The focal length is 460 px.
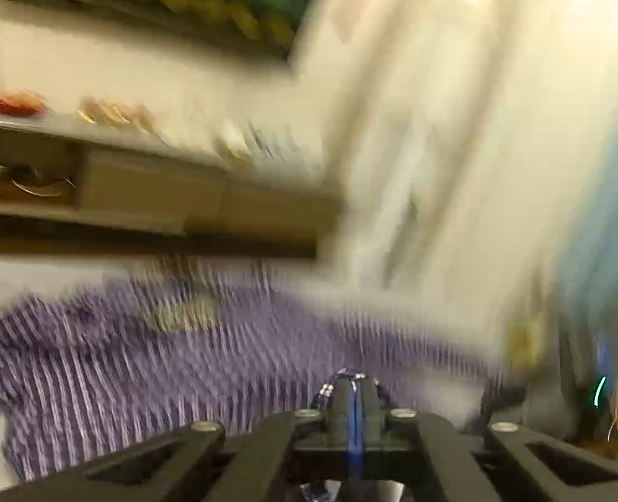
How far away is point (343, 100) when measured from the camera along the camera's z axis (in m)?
2.246

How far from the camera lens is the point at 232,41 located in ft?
5.906

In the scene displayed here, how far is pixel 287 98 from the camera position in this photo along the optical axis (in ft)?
6.866

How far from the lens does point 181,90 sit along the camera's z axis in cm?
184.5

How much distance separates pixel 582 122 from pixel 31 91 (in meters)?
2.331

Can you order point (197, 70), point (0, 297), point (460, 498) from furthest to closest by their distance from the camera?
1. point (197, 70)
2. point (0, 297)
3. point (460, 498)

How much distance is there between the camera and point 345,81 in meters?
2.198

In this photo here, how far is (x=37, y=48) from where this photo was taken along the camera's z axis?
145.3 centimetres

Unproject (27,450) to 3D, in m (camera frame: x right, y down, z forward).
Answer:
(-0.208, 0.137, 0.266)

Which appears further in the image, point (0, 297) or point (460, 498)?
point (0, 297)

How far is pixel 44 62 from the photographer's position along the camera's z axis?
1.494 meters

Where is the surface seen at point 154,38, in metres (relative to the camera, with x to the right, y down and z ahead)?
(-0.644, -0.876, 1.687)

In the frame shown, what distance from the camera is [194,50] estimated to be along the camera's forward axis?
179.5cm

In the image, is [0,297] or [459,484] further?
[0,297]

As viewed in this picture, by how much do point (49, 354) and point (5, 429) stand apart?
0.289 ft

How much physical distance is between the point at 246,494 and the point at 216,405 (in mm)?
337

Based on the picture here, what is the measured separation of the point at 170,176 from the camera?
1.617 meters

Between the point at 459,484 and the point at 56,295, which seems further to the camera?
the point at 56,295

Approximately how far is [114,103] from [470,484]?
196.8 cm

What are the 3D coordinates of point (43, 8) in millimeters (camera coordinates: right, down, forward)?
(-1036, -950, 1389)

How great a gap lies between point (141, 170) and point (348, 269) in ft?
3.715

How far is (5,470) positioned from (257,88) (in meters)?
1.956

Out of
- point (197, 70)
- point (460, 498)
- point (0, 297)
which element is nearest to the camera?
point (460, 498)
